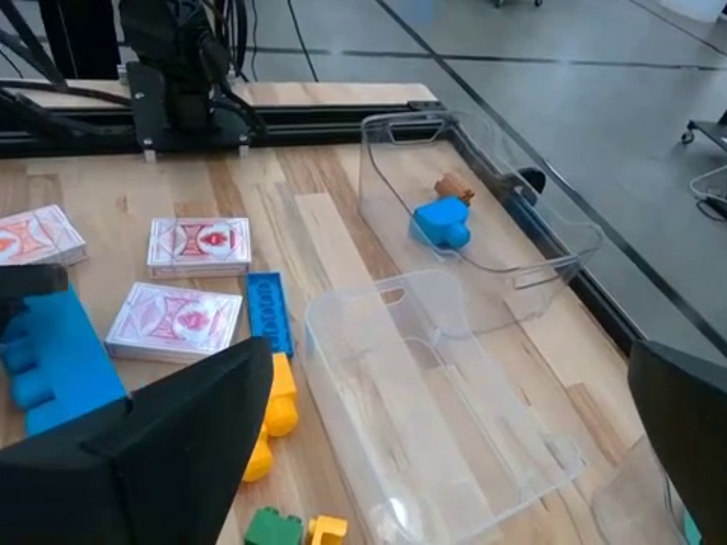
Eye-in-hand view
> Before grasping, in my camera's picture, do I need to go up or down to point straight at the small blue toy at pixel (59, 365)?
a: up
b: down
b
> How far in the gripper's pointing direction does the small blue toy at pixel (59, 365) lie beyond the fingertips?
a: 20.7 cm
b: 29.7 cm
a
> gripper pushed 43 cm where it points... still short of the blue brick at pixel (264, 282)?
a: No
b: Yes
a
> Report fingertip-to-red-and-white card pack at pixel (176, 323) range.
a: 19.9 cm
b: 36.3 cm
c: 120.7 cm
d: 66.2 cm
b
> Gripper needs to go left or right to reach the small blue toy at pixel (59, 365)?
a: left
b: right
a
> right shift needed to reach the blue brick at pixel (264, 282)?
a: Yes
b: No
b
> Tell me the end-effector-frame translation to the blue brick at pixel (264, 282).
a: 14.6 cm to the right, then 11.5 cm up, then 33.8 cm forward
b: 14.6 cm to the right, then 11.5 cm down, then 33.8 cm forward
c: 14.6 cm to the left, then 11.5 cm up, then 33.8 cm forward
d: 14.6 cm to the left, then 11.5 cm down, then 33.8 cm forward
d
